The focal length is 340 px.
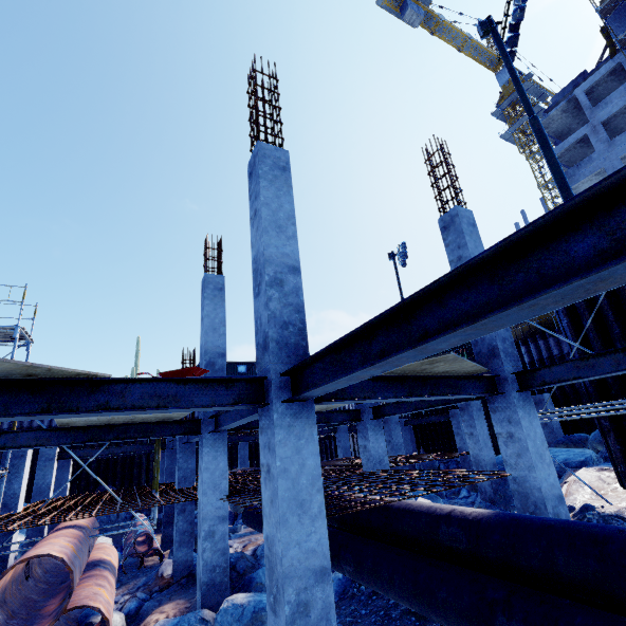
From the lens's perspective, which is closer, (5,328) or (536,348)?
(5,328)

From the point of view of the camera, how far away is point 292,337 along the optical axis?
4854 mm

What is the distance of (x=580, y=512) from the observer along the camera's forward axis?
711cm

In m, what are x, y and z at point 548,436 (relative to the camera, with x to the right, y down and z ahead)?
(10.60, 5.55, 15.00)

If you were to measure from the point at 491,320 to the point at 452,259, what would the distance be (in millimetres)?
6832

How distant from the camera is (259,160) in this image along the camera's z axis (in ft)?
19.2

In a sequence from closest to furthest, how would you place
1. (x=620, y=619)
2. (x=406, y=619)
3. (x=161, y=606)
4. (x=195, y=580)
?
(x=620, y=619) < (x=406, y=619) < (x=161, y=606) < (x=195, y=580)

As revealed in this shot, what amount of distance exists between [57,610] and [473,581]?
25.0 feet

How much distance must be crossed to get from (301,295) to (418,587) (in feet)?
14.4

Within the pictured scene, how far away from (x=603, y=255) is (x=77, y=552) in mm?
10222

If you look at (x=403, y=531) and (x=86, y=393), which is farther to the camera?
(x=403, y=531)

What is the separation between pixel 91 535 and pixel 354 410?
26.7 ft

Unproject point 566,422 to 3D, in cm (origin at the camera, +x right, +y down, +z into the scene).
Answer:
(1266, 547, 1664)

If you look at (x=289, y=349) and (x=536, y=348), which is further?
(x=536, y=348)

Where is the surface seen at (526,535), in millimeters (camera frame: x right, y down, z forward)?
(2398, 2505, 3729)

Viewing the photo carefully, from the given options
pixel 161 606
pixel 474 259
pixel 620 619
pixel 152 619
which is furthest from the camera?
pixel 161 606

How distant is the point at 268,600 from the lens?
400 cm

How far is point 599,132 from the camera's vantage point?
30100 millimetres

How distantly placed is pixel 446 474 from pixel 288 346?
522 centimetres

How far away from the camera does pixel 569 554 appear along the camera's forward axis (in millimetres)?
3306

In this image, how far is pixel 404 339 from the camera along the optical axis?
2.67 metres

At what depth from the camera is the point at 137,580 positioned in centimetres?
1173

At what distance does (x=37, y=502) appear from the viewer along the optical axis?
12952 mm
